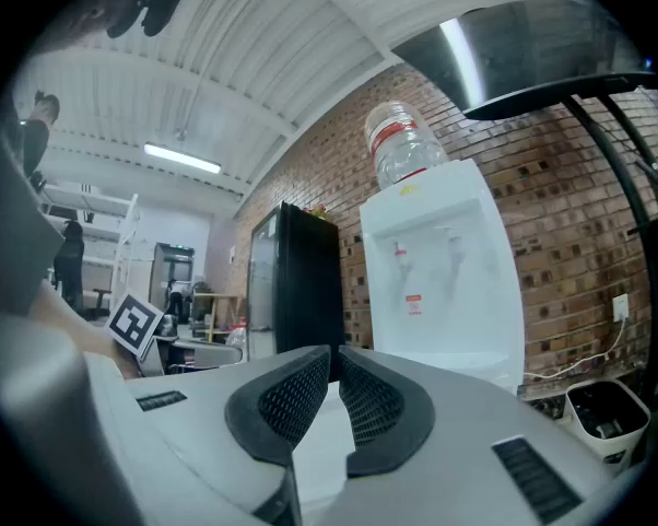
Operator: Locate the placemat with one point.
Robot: The camera can't see the placemat from here.
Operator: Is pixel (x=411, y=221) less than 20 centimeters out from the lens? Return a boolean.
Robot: False
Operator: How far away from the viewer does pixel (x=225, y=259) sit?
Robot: 317.3 centimeters.
